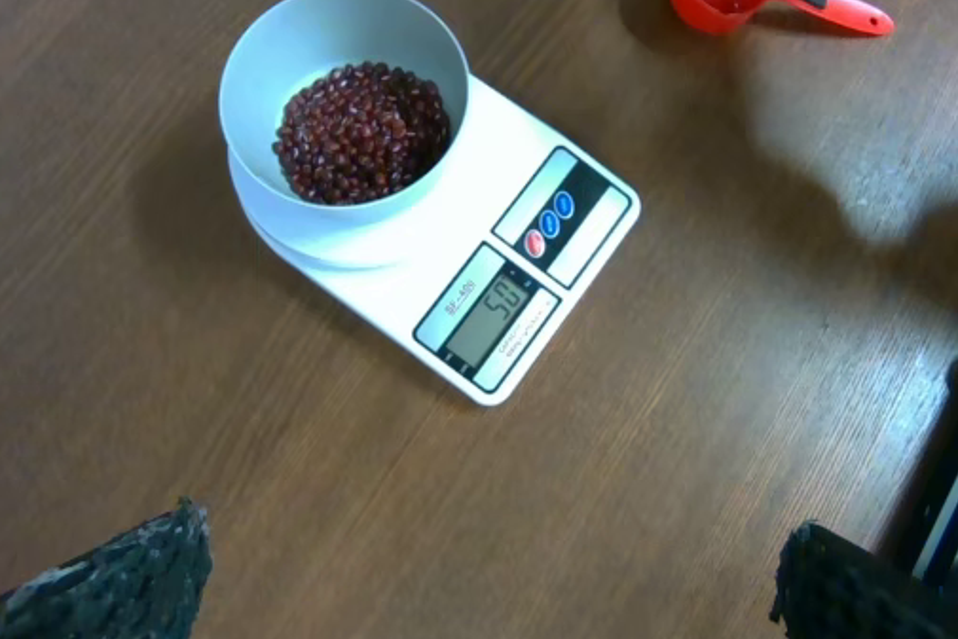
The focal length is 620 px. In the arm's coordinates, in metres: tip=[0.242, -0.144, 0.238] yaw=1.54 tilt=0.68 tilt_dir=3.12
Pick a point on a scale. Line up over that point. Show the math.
Scale: pixel (467, 277)
Where the gripper would land: (506, 498)
Error right in the picture ~ -0.022 m
Error up in the picture ~ 0.119 m
Picture right, in the arm's axes = (cos(yaw), sin(yaw)) = (cos(1.54), sin(1.54)) = (0.031, 1.000)
Picture up, in the arm's axes = (-sin(yaw), cos(yaw)) = (-1.000, 0.031)
Move = error right * picture right + error up * picture up = -0.022 * (0.031, 1.000) + 0.119 * (-1.000, 0.031) = (-0.120, -0.018) m
Goal = tip + move = (0.242, -0.144) + (-0.120, -0.018) = (0.122, -0.162) m
Distance to move = sqrt((-0.120)**2 + (-0.018)**2) = 0.121 m
Lined up to begin with (within 0.02 m)? 0.121 >= 0.02, so no
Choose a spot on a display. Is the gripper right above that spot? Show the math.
Display: pixel (505, 298)
Where the gripper would land: (506, 498)
Error right in the picture ~ -0.001 m
Error up in the picture ~ 0.109 m
Picture right, in the arm's axes = (cos(yaw), sin(yaw)) = (cos(1.54), sin(1.54)) = (0.031, 1.000)
Picture up, in the arm's axes = (-sin(yaw), cos(yaw)) = (-1.000, 0.031)
Move = error right * picture right + error up * picture up = -0.001 * (0.031, 1.000) + 0.109 * (-1.000, 0.031) = (-0.109, 0.002) m
Goal = tip + move = (0.242, -0.144) + (-0.109, 0.002) = (0.133, -0.142) m
Distance to move = sqrt((-0.109)**2 + 0.002**2) = 0.109 m
Lined up (within 0.02 m)? 0.109 >= 0.02, so no
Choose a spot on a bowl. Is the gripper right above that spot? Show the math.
Bowl: pixel (319, 33)
Where the gripper would land: (506, 498)
Error right in the picture ~ -0.099 m
Error up in the picture ~ 0.239 m
Picture right, in the arm's axes = (cos(yaw), sin(yaw)) = (cos(1.54), sin(1.54)) = (0.031, 1.000)
Picture up, in the arm's axes = (-sin(yaw), cos(yaw)) = (-1.000, 0.031)
Move = error right * picture right + error up * picture up = -0.099 * (0.031, 1.000) + 0.239 * (-1.000, 0.031) = (-0.242, -0.092) m
Goal = tip + move = (0.242, -0.144) + (-0.242, -0.092) = (0.000, -0.236) m
Distance to move = sqrt((-0.242)**2 + (-0.092)**2) = 0.259 m
Lined up (within 0.02 m)? 0.259 >= 0.02, so no
